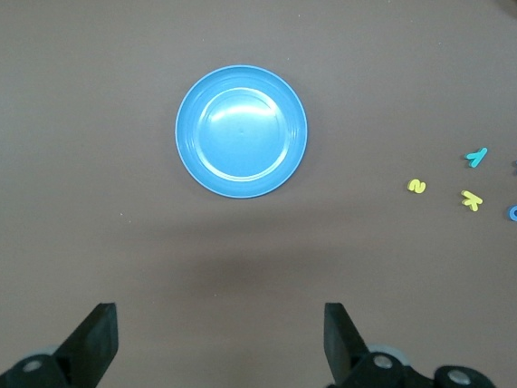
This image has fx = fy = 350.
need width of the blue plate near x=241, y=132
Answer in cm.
Approximately 19.9 cm.
